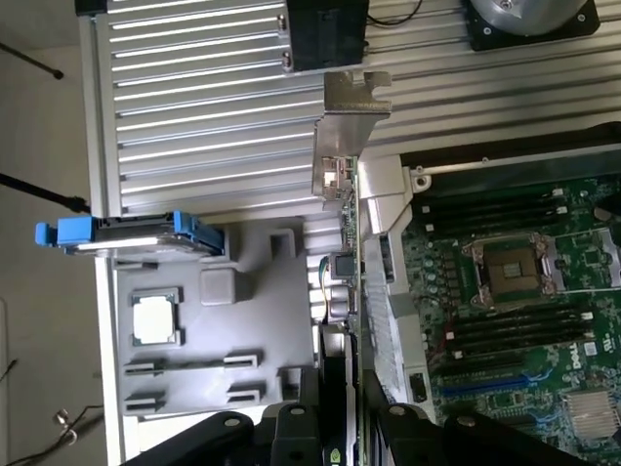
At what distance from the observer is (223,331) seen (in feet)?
1.418

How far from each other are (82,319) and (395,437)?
151.3 centimetres

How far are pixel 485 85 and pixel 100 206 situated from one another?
0.491 m

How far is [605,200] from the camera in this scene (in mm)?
429

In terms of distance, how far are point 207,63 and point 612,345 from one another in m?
0.572

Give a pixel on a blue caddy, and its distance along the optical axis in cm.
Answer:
[136,237], 29.5 cm

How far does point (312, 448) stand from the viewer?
0.284 ft

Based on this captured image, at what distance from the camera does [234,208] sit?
45.9 centimetres

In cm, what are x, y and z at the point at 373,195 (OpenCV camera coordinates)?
(4.6, -2.7, 28.3)

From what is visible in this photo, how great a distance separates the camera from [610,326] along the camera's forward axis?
16.24 inches

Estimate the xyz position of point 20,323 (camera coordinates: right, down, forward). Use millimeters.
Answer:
(-1032, 324, 1348)

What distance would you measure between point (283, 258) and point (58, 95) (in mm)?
1462

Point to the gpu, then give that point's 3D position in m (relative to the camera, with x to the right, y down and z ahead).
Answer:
(349, 263), at (0.014, 0.011, 0.139)

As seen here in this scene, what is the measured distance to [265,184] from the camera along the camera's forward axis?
0.462m

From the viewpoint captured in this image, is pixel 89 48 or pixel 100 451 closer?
pixel 89 48

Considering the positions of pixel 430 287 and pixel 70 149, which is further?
pixel 70 149

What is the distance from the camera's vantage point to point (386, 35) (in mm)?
485

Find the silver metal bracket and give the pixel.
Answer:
(345, 130)

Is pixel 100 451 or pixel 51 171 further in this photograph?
pixel 51 171

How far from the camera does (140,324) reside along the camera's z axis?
1.376ft

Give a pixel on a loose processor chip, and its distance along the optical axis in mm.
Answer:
[156, 318], 420 mm
